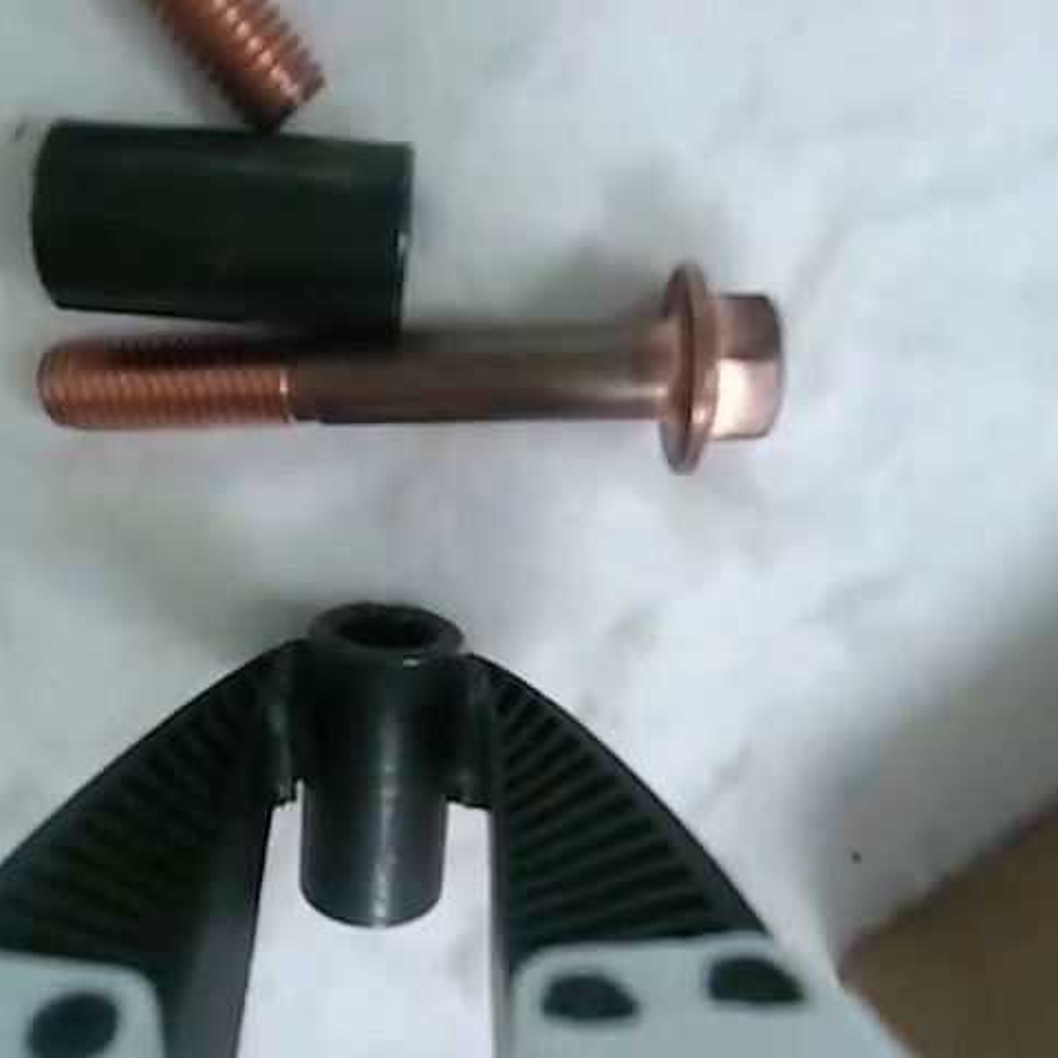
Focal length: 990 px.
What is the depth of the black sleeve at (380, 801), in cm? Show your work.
Actual size: about 3.9 cm
Opposite edges: (380, 605), (380, 926)
Size in the image = 926 - 605 = 321 px
Depth = focal length * actual size / size in the image = 990 * 3.9 / 321 = 12.0 cm
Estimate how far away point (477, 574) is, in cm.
12.1
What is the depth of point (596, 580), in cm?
12.1
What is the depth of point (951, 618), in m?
0.121
